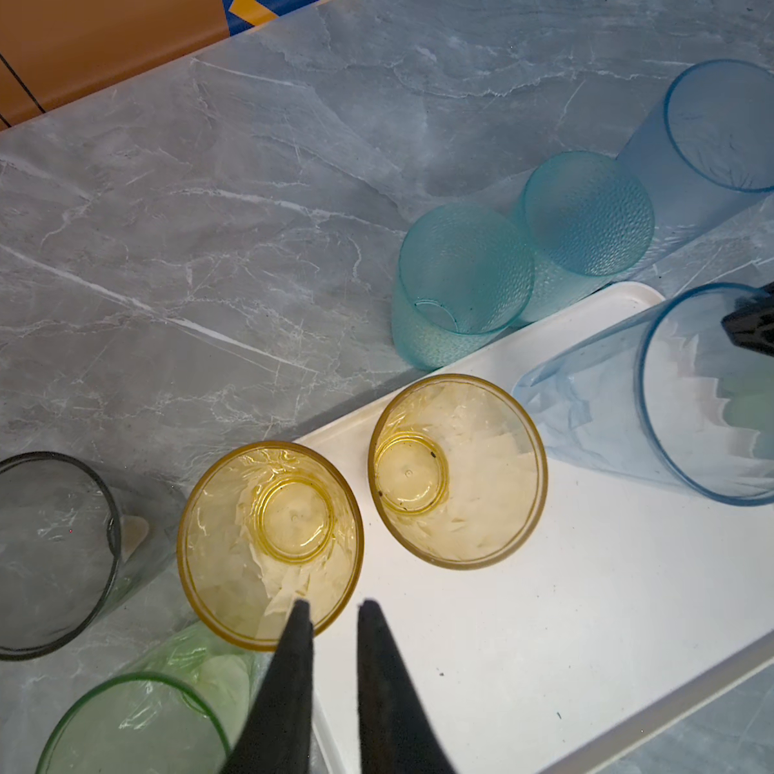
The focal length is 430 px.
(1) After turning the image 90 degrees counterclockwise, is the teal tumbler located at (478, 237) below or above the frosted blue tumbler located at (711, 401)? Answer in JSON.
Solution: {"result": "below"}
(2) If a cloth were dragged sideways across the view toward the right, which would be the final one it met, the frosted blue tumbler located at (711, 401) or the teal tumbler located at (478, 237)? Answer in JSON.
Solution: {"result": "the frosted blue tumbler"}
